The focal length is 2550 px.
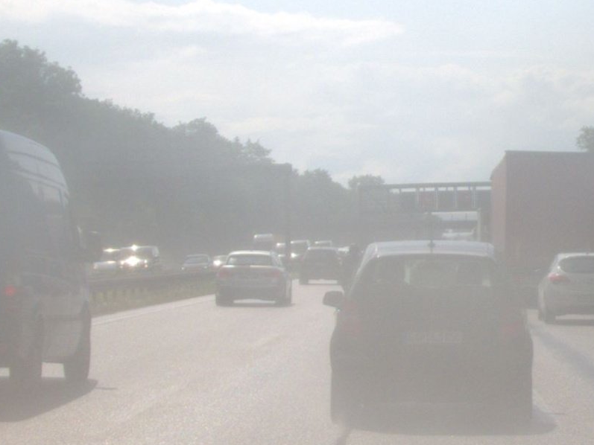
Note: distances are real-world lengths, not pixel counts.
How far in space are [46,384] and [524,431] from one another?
5355mm

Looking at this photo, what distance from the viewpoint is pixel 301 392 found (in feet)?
85.0

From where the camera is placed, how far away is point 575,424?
839 inches

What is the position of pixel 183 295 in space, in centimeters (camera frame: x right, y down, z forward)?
(-313, 201, 7109)

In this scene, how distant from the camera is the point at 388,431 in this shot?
2040 cm

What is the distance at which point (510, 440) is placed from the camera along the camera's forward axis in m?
19.7

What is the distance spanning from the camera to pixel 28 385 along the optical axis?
2444 centimetres

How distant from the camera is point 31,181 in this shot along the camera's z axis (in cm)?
2438

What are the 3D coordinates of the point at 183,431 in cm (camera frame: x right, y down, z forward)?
(-90, 165, 2024)

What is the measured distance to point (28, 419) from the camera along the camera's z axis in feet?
71.3

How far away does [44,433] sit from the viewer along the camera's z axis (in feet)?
66.4

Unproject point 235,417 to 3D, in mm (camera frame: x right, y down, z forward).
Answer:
(-535, 1687, 22258)

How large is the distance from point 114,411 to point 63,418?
1.38 m

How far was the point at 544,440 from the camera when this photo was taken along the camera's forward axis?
19.6 m
